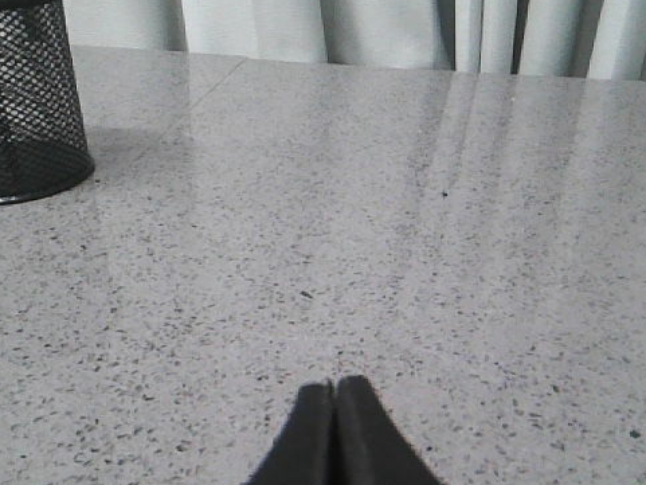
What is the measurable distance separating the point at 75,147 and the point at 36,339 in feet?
0.475

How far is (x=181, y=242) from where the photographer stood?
30.2 centimetres

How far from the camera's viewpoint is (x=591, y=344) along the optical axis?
0.239m

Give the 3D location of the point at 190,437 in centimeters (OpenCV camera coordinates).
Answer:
(-4.0, 5.9, 19.9)

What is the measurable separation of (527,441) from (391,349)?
57 millimetres

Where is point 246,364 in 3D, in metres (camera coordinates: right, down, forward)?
(-0.026, 0.042, 0.227)

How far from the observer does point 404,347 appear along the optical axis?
23.7 centimetres

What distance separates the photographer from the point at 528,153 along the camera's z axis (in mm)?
401

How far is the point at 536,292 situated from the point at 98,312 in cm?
17.4

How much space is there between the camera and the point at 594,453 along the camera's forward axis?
194 mm

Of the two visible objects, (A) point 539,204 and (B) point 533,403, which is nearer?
(B) point 533,403

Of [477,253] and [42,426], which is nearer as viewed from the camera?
[42,426]

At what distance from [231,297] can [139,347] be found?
43 mm

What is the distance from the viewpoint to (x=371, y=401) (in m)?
0.102

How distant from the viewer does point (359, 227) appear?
12.42 inches

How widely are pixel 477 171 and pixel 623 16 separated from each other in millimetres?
257

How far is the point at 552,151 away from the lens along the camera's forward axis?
406 mm

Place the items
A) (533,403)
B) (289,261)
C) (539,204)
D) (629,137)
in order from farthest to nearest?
(629,137), (539,204), (289,261), (533,403)

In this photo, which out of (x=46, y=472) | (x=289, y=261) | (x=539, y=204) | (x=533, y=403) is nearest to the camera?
(x=46, y=472)

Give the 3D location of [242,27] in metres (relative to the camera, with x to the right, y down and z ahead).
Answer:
(-0.072, -0.193, 0.598)

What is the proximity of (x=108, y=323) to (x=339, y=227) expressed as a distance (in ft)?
0.383

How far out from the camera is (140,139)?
0.416 metres
